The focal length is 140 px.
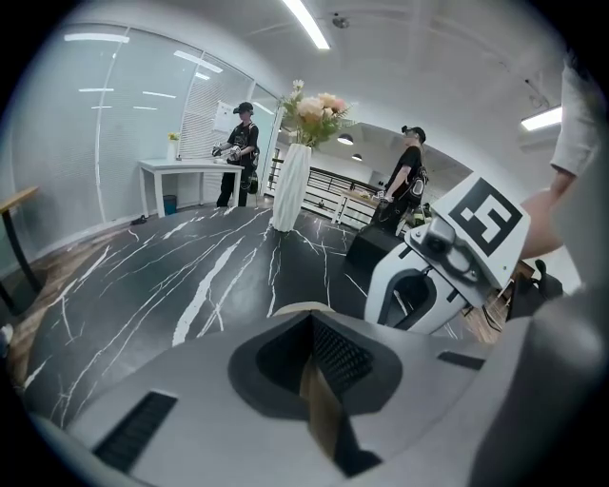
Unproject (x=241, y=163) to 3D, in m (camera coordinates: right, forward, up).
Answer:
(-0.813, 1.556, 0.979)

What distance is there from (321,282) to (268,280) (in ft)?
0.28

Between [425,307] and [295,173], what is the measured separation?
31.6cm

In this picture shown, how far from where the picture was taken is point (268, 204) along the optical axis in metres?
3.15

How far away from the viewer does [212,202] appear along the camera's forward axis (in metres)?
2.30

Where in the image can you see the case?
[323, 409]

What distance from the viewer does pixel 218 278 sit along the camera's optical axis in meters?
0.18

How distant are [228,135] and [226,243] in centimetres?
281.9

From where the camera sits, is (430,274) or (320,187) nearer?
(430,274)

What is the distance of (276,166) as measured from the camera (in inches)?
141.52

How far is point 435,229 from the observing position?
102 mm

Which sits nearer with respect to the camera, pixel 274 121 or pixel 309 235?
pixel 309 235

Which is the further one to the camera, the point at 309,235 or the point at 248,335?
the point at 309,235

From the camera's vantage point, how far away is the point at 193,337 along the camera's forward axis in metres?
0.11

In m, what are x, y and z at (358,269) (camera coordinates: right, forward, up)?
(0.113, 0.303, -0.061)

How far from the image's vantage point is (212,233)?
0.894 feet

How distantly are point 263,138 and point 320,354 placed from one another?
3.68m

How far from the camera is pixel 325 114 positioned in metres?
0.24
